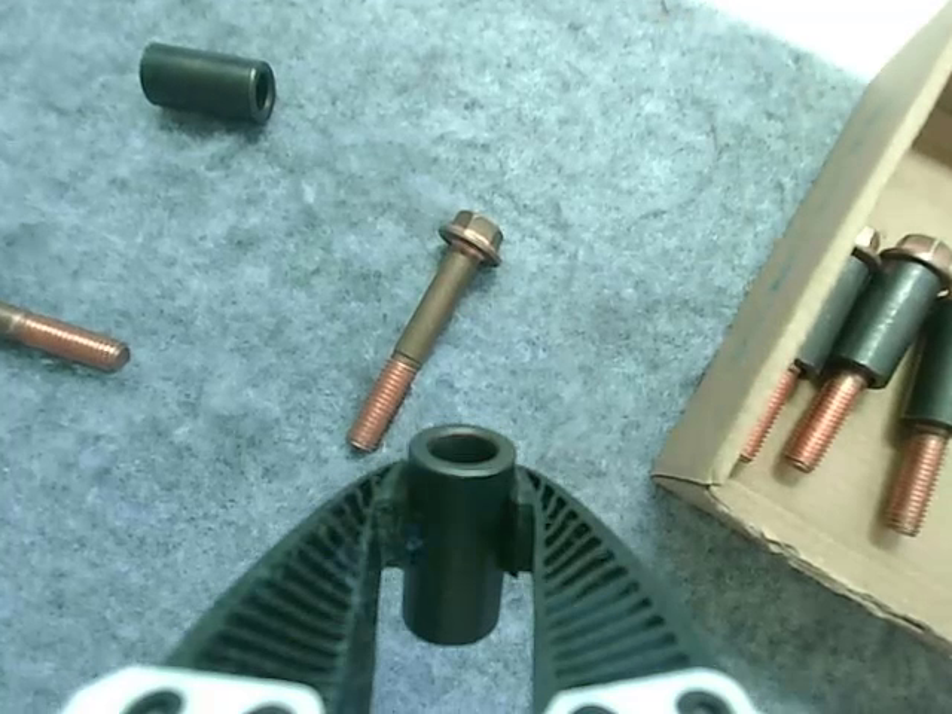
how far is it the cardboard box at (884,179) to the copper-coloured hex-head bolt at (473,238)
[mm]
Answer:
103 millimetres
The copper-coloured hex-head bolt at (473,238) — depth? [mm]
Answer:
191 millimetres
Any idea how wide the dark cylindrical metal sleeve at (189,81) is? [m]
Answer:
0.017 metres
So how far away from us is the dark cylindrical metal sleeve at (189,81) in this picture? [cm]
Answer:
19.7 centimetres
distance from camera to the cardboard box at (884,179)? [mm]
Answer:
157 millimetres
